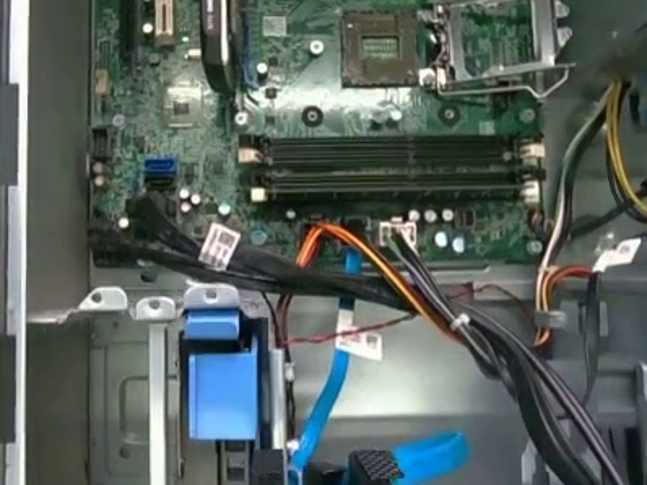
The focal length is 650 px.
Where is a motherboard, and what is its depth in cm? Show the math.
Location: (330, 38)
Edge pixels: (96, 43), (558, 50)
Span in pixels = √((558 - 96)² + (50 - 43)²) = 462 px
Physical span ≈ 24.5 cm
Distance from the camera = focal length × physical span / span in pixels = 650 × 24.5 / 462 = 34.5 cm
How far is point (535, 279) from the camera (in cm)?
35.2
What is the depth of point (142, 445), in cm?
34.9
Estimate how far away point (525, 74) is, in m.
0.339
